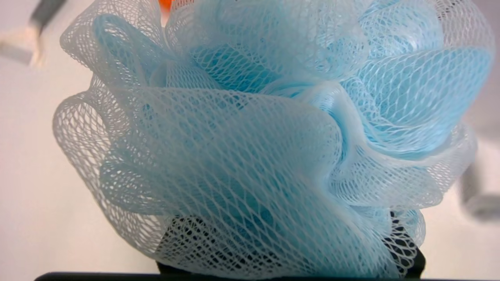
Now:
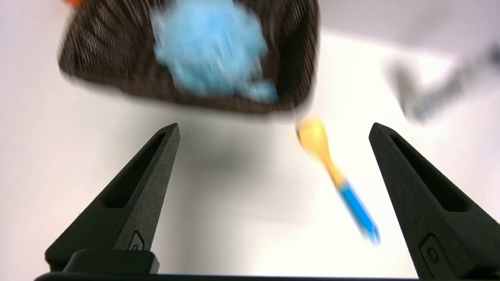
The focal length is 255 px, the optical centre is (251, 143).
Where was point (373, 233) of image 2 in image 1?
out of view
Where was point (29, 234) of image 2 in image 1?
[81, 250]
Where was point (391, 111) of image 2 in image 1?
[448, 203]
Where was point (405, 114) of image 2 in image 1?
[462, 210]
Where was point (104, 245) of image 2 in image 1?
on the gripper
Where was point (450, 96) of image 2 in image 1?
out of view
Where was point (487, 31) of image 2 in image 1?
out of view
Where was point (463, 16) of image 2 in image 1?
out of view
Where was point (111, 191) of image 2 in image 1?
on the gripper
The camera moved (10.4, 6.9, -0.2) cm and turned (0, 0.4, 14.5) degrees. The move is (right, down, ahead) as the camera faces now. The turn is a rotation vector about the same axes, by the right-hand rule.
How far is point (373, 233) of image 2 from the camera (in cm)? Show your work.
In image 1: out of view, so can't triangulate
Depth ≈ 32.7 cm
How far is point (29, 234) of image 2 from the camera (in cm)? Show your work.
In image 1: (81, 250)
Lens distortion: small
Without the rotation = (81, 250) rotated by (0, -0.4, -14.5) degrees = (111, 290)
Parallax in x = 111 - 29 = 82 px
Pixels from centre = 111 - 251 = -140 px
Depth = (focal length * move right - pixels from centre * move ahead) / parallax = (255 * 10.4 - (-140) * (-0.2)) / 82 = (2652 - 28) / 82 = 2624 / 82 = 32.0 cm
